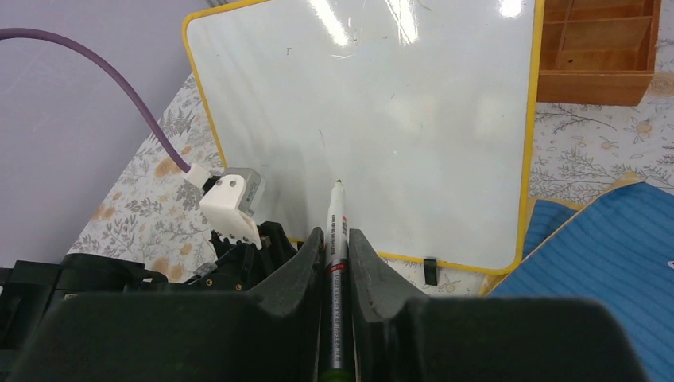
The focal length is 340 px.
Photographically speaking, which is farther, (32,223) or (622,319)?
(32,223)

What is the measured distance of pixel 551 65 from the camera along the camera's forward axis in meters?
0.451

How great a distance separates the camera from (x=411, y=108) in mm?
298

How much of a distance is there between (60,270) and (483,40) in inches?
13.39

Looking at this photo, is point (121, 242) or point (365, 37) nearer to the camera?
point (365, 37)

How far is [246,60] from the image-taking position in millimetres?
351

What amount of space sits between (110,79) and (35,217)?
30.6 cm

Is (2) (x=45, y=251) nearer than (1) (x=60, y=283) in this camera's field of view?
No

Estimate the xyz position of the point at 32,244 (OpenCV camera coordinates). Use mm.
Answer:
(-587, 95, 647)

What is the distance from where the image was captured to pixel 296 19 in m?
0.307

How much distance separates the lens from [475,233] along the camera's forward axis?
328 millimetres

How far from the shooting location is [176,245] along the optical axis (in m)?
0.555

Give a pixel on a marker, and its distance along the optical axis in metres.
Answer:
(337, 239), 0.133 metres

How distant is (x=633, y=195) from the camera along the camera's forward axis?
12.93 inches

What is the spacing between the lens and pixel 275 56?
1.095 feet

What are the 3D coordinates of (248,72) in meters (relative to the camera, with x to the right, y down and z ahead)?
(-0.096, -0.128, 0.356)

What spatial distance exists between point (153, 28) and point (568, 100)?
822 mm

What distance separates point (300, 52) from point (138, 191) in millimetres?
507
